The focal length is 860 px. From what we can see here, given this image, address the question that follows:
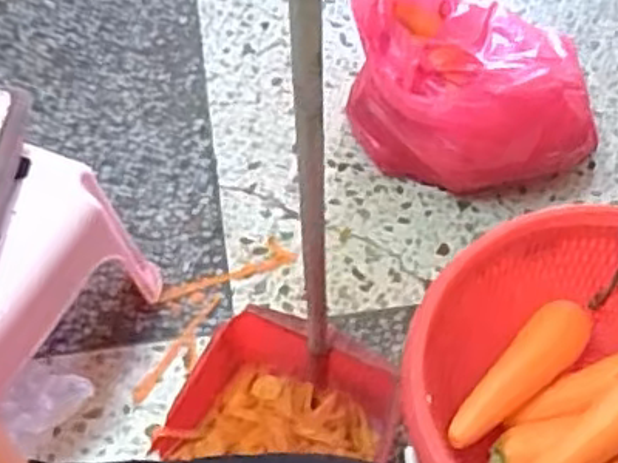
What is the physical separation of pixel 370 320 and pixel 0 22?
0.82 metres

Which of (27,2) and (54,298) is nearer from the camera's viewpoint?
(54,298)

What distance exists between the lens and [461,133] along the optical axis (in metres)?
1.13

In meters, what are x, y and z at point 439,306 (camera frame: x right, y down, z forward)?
(0.113, 0.065, 0.728)

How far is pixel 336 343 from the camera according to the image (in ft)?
3.27

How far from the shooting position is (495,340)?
828mm

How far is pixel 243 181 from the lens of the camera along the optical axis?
1.31 m

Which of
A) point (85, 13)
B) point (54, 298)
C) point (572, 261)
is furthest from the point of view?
point (85, 13)

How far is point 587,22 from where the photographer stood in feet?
4.98

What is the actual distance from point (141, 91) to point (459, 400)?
846 mm

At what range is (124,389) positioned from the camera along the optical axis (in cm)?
109.8

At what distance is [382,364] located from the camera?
99.2cm

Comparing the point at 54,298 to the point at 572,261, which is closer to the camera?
the point at 572,261

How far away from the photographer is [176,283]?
1200 mm

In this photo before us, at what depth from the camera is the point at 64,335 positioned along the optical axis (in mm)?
1152

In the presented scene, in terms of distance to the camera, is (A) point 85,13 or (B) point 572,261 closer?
(B) point 572,261

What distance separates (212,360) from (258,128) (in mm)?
448

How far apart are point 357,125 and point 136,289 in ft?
1.29

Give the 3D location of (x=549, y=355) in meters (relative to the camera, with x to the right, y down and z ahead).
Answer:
(0.222, 0.115, 0.769)

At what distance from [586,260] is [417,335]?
0.719 ft

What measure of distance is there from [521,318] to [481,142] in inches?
13.50

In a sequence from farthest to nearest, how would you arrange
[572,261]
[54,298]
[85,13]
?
[85,13] > [54,298] > [572,261]

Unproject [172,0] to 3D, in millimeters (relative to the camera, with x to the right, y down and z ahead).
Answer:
(-232, -399, 1542)
